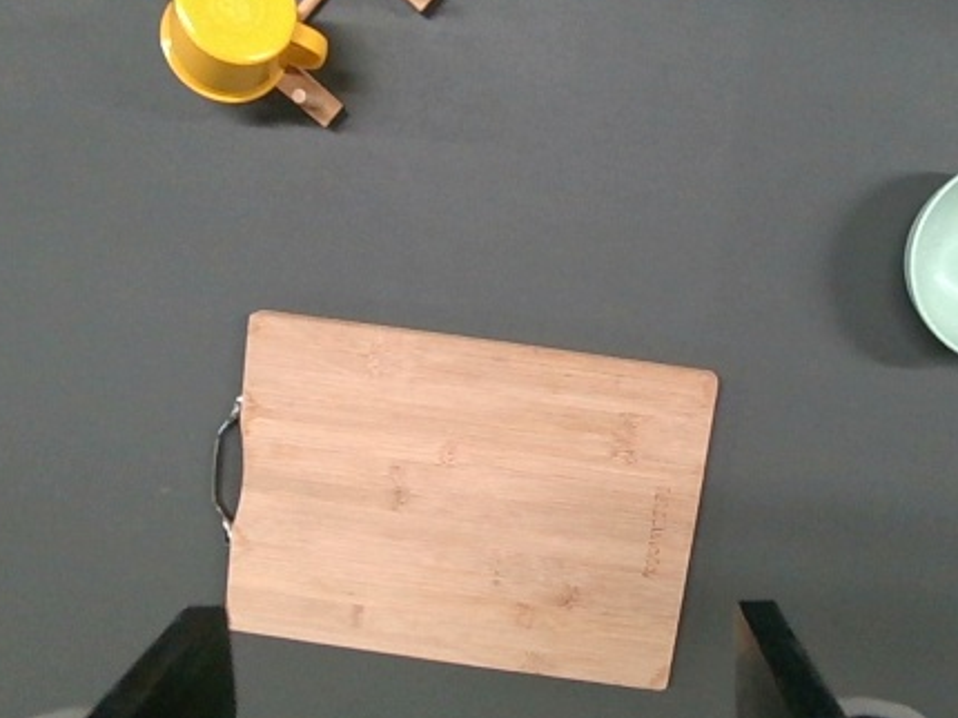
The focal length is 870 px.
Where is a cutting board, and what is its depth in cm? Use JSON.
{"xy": [457, 500], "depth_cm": 61.8}
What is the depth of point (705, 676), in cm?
64.2
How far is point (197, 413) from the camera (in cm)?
62.4
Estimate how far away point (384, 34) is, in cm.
58.6
